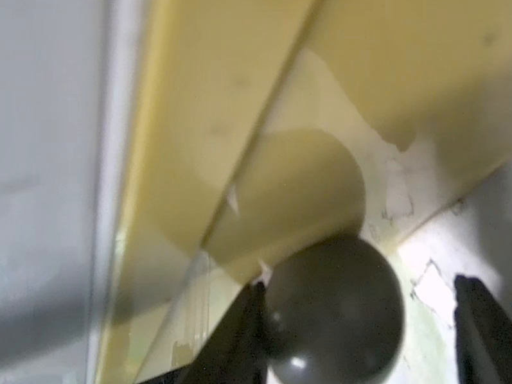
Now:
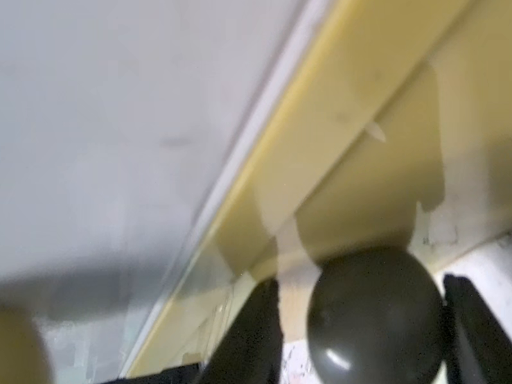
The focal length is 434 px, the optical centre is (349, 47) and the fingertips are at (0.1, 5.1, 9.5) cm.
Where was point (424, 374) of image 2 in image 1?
[381, 357]
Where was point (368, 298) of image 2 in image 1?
[321, 293]
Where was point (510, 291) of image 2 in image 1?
[466, 256]
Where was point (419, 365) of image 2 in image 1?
[378, 352]
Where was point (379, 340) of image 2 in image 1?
[336, 333]
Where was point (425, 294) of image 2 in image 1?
[379, 279]
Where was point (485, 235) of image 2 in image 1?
[439, 203]
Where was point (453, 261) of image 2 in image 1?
[411, 233]
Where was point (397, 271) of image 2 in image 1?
[349, 261]
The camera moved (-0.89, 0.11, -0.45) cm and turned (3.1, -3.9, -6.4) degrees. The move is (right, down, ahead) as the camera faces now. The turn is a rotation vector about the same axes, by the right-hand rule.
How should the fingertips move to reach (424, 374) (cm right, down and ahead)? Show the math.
In image 1: (381, 357)
Lens distortion: small
With the camera's turn undone = (381, 357) rotated by (-3.1, 3.9, 6.4) degrees = (375, 399)
Shift in x = 375 − 424 = -49 px
Pixels from centre = 375 − 349 = 26 px
Depth = (focal length × move right − pixels from centre × move ahead) / shift = (434 × (-0.89) − 26 × (-0.45)) / (-49) = (-386.26 − (-11.7)) / (-49) = -374.56 / (-49) = 7.6 cm
Right of the camera ≈ 1.3 cm
Down from the camera ≈ 5.3 cm
From the fingertips = (right, down, depth) − fingertips = (1.3, 5.3, 7.6) − (0.1, 5.1, 9.5) = (1.2, 0.2, -1.9) cm
Between the fingers? yes
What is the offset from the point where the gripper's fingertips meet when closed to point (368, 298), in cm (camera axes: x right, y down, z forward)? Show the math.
In image 1: (321, 293)
Lens distortion: small
With the camera's turn undone = (321, 293) rotated by (-3.1, 3.9, 6.4) degrees = (321, 321)
Shift in x = 321 − 368 = -47 px
Pixels from centre = 321 − 349 = -28 px
Depth = (focal length × move right − pixels from centre × move ahead) / shift = (434 × (-0.89) − (-28) × (-0.45)) / (-47) = (-386.26 − 12.6) / (-47) = -398.86 / (-47) = 8.5 cm
Right of the camera ≈ 0.4 cm
Down from the camera ≈ 4.6 cm
From the fingertips = (right, down, depth) − fingertips = (0.4, 4.6, 8.5) − (0.1, 5.1, 9.5) = (0.3, -0.5, -1.0) cm
Between the fingers? yes
